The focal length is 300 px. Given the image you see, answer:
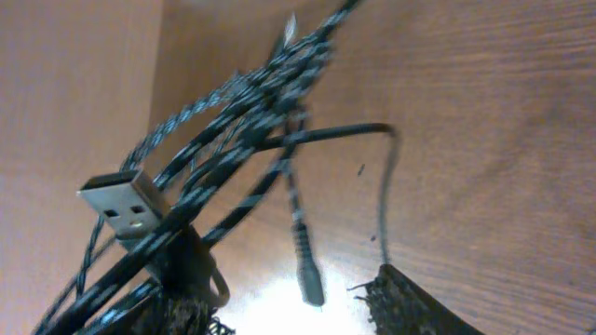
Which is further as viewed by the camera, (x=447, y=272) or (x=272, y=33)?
(x=272, y=33)

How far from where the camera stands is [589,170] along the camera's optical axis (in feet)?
0.59

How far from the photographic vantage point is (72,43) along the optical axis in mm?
535

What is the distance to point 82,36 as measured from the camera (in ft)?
1.79

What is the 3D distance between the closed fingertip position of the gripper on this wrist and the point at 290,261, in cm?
25.8

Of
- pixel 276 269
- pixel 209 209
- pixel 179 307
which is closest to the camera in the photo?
pixel 179 307

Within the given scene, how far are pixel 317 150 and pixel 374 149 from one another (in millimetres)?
69

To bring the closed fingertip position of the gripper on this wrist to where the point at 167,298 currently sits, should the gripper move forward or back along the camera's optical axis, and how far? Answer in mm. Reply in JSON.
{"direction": "back", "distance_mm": 27}

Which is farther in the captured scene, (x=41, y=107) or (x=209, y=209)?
(x=41, y=107)

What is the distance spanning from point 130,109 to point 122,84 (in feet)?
0.17

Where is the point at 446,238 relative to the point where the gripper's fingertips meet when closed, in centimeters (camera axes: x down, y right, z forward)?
(2.1, 11.7, 13.7)

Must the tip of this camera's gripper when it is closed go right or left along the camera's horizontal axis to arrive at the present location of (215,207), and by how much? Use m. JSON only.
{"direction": "left", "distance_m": 0.120}

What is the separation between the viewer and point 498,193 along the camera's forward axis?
210mm

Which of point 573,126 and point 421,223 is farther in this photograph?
point 421,223

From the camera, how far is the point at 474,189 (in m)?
0.22

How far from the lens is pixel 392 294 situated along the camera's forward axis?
79 mm

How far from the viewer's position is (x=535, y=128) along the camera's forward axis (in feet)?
0.65

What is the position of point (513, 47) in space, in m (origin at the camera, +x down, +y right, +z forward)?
(-0.083, 0.153, 0.210)

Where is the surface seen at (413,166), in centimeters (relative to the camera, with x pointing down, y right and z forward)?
(0.0, 10.0, 25.3)

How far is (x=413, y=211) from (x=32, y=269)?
674 millimetres

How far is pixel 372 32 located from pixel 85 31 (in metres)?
0.54

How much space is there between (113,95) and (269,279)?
0.49 m

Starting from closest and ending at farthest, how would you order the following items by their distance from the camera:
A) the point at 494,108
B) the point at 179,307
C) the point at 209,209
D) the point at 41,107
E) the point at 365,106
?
the point at 179,307
the point at 494,108
the point at 365,106
the point at 209,209
the point at 41,107

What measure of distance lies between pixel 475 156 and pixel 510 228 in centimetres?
5.4

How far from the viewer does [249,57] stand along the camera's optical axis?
424 millimetres

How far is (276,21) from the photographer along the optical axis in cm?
38.8

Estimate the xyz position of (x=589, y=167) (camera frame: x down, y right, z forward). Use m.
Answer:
(0.001, 0.176, 0.180)
